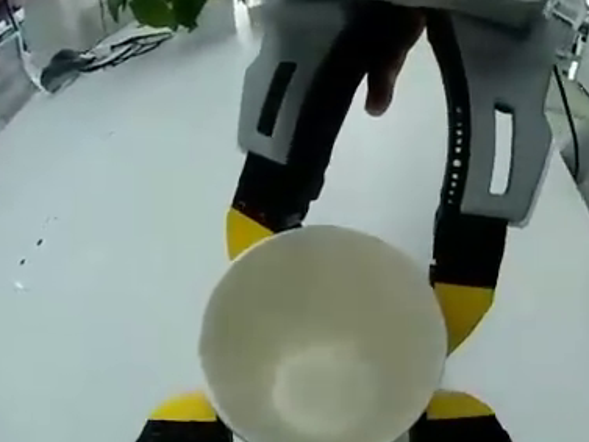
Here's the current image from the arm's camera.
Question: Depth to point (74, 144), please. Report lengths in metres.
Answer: 0.44 metres.

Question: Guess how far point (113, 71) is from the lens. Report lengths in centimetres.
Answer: 65 centimetres.

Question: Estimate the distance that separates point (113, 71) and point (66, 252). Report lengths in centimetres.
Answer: 57 centimetres.

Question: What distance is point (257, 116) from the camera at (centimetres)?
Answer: 12 centimetres.

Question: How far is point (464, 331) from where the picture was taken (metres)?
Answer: 0.10 metres.

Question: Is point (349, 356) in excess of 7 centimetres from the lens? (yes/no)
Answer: Yes.

